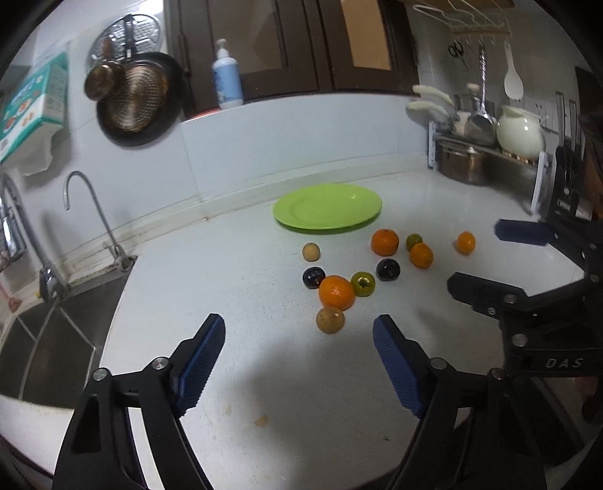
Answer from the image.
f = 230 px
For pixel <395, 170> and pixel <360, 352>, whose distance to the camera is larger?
Pixel <395, 170> is further.
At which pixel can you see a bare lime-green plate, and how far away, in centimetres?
<327, 205>, 47 cm
